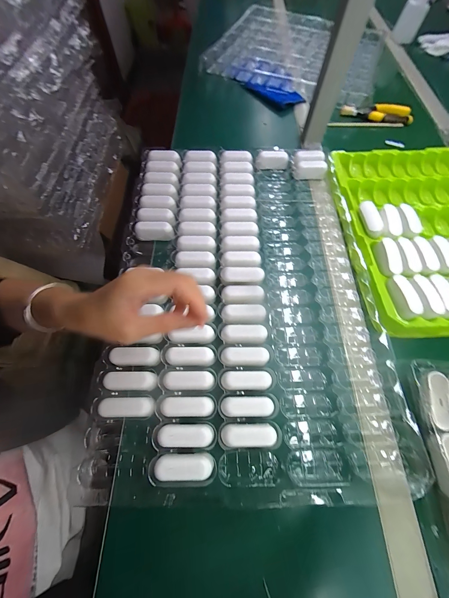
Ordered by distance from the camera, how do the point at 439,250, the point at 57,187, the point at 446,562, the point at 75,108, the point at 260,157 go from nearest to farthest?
the point at 446,562
the point at 439,250
the point at 260,157
the point at 57,187
the point at 75,108

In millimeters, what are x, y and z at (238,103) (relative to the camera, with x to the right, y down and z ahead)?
(41, -575, 677)

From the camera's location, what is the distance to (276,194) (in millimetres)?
455

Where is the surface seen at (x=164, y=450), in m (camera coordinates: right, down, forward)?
(-0.069, 0.176, 0.267)

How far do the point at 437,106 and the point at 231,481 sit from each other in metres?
0.900

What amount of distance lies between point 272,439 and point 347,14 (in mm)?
605

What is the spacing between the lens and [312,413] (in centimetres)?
29.6

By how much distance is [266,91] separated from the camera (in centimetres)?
60.3

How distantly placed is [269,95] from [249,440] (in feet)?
2.542

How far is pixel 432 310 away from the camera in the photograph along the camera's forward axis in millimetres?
327

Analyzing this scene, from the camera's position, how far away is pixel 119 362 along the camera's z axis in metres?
0.302

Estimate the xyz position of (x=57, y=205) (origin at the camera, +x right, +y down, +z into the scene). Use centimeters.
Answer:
(-47.5, -26.7, 65.4)

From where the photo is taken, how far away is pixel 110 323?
208 mm

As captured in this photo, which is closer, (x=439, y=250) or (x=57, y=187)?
(x=439, y=250)

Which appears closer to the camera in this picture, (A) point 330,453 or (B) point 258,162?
(A) point 330,453

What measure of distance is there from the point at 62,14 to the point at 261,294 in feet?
2.857

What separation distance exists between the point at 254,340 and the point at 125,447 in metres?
0.205

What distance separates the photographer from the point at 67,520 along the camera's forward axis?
0.288 m

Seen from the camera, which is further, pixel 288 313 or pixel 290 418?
pixel 288 313

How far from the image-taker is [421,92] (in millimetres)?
600

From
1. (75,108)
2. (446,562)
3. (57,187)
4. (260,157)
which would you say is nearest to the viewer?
(446,562)

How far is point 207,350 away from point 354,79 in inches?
32.92

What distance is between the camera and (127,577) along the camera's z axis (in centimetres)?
22.9
